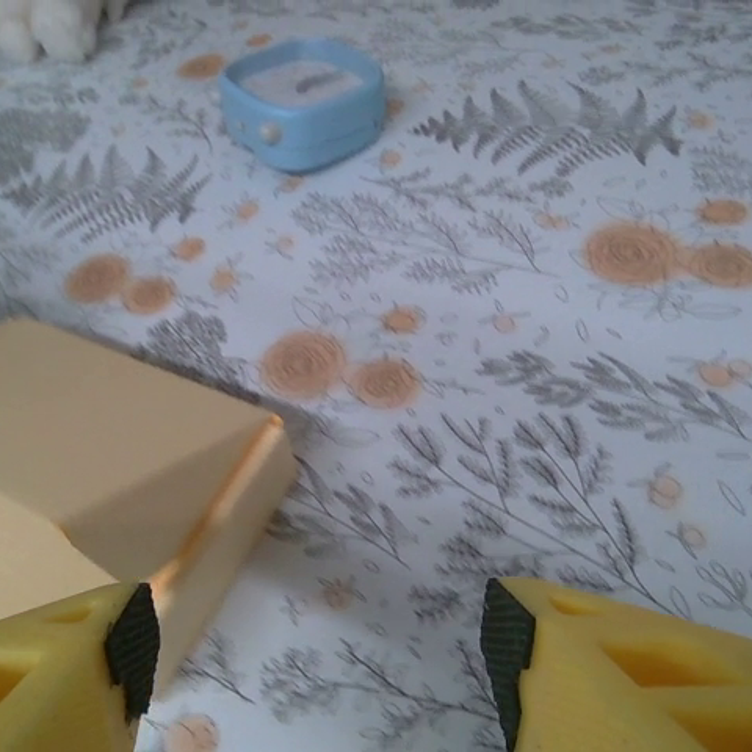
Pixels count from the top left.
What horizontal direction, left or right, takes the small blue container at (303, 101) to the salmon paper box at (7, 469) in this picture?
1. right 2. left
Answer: 2
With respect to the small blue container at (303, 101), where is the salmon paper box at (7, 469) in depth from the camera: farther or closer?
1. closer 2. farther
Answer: 1
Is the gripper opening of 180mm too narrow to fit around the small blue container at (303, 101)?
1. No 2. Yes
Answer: 1
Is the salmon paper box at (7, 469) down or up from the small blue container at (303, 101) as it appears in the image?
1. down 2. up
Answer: 1
